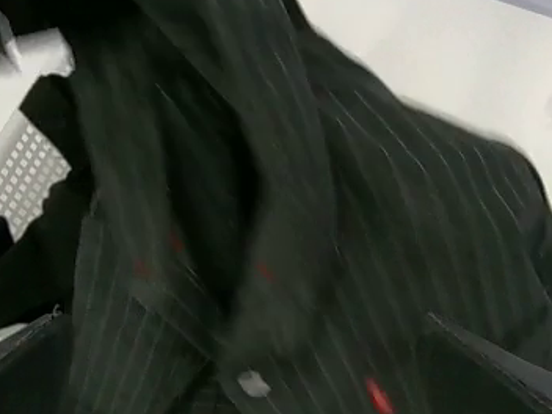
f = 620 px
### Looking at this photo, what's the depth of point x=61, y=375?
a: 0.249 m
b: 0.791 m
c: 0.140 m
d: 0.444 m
c: 0.140 m

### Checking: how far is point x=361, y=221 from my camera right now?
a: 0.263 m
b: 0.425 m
a: 0.263 m

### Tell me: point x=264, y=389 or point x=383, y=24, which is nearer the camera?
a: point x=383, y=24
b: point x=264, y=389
b: point x=264, y=389

